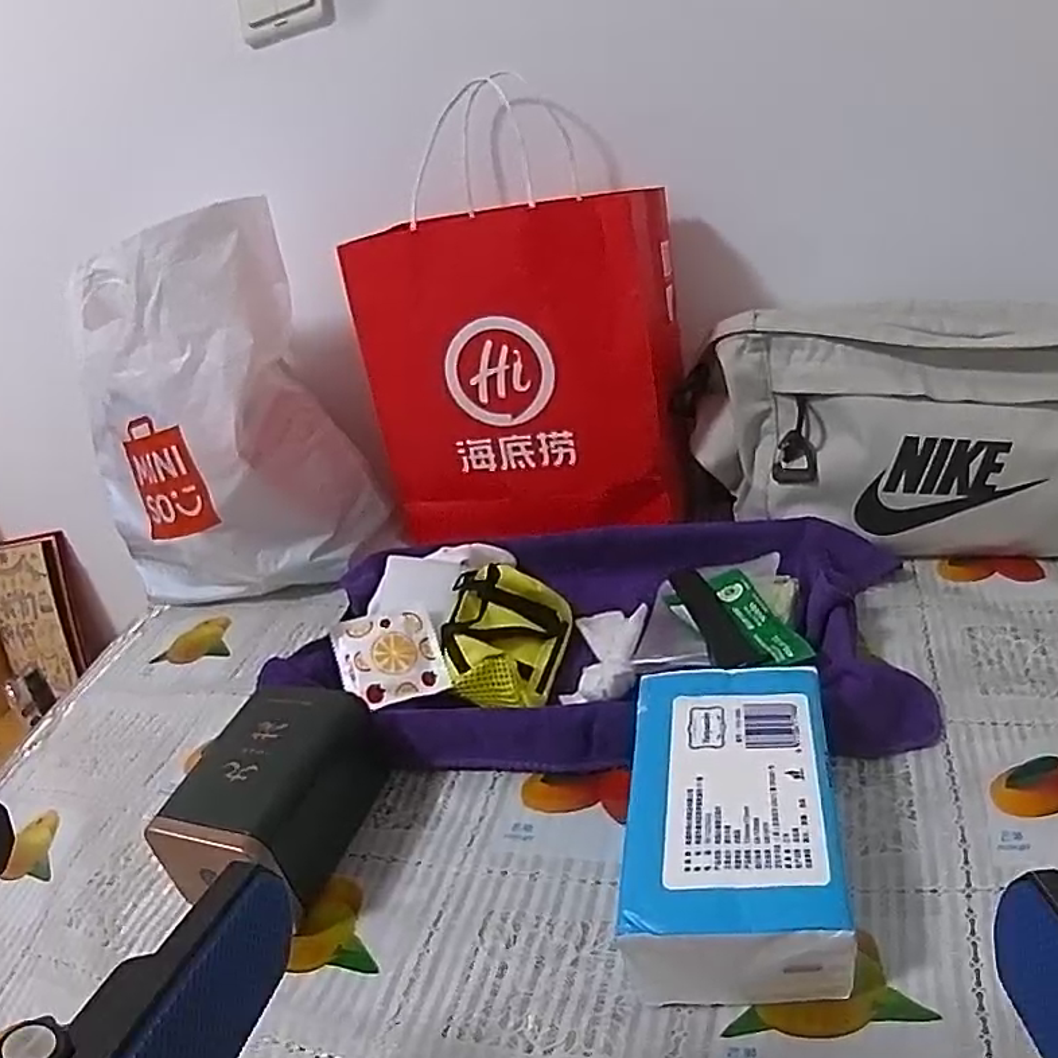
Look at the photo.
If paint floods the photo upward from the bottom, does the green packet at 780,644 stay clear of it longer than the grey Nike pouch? no
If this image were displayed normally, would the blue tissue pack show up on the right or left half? right
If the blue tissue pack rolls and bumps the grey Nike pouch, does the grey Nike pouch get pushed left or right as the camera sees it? right
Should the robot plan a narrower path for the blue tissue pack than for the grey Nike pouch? yes
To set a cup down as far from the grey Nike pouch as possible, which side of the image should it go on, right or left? left
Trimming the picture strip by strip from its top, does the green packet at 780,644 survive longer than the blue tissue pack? no
